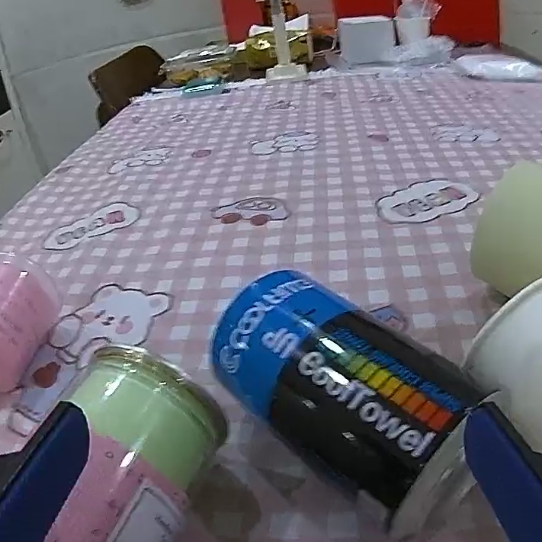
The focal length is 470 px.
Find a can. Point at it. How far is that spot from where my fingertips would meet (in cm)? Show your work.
Where the fingertips would meet: pixel (278, 406), depth ~ 12.9 cm
Can: pixel (363, 402), depth ~ 14.5 cm
Forward = object depth - fingertip depth = 14.5 - 12.9 = 1.6 cm
Right of the fingertips ~ 2.7 cm
Down from the fingertips ~ 0.4 cm
Total distance = sqrt(forward**2 + right**2 + down**2) = sqrt(1.6**2 + 2.7**2 + 0.4**2) = 3.2 cm
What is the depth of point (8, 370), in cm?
23.5
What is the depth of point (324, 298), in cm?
18.8
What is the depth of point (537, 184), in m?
0.217
